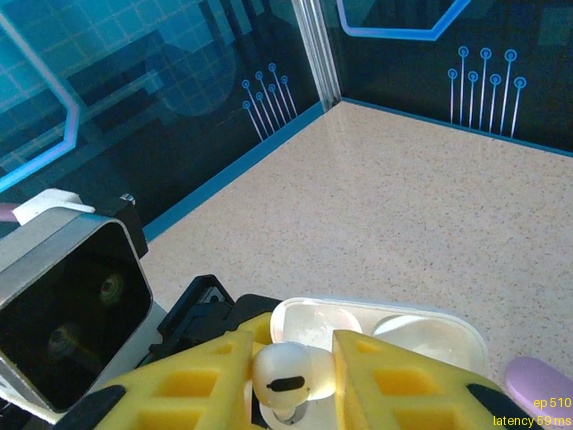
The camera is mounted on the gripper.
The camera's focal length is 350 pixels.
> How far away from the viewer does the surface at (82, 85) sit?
0.577 m.
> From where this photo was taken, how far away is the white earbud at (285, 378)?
0.079 m.
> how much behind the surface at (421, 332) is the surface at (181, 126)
0.614 m.
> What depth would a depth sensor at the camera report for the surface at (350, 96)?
0.846 m.
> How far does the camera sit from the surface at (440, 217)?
0.497 m.
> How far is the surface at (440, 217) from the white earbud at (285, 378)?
0.473 m.
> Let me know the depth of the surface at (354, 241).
0.518 m.
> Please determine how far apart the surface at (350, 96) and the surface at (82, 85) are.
0.568 m.
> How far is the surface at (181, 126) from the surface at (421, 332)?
0.696 m.
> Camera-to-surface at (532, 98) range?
0.520 m.
